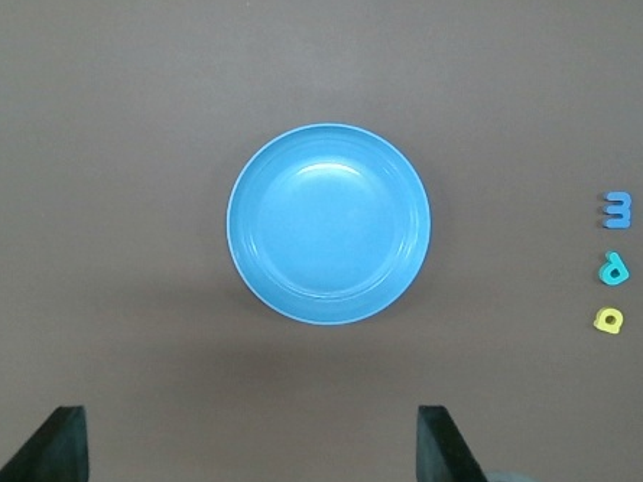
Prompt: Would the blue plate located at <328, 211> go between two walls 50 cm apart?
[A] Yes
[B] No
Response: [A] Yes

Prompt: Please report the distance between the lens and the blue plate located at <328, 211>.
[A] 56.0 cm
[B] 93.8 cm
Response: [A] 56.0 cm

